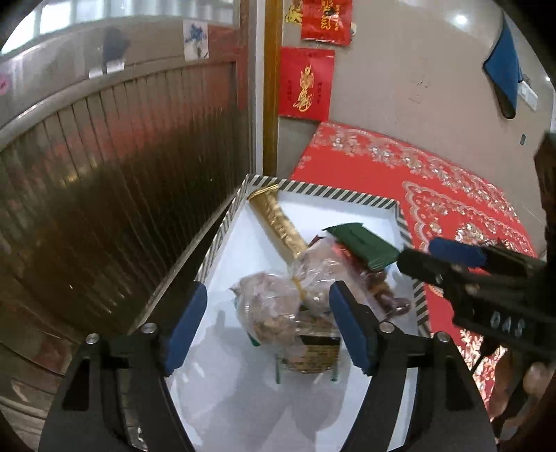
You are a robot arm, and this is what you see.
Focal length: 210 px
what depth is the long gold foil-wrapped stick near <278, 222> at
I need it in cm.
23.2
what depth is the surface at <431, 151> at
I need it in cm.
56.0
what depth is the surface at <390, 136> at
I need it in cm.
59.3
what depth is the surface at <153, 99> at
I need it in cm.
25.9
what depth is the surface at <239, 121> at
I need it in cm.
55.8
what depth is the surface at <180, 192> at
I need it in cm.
41.2
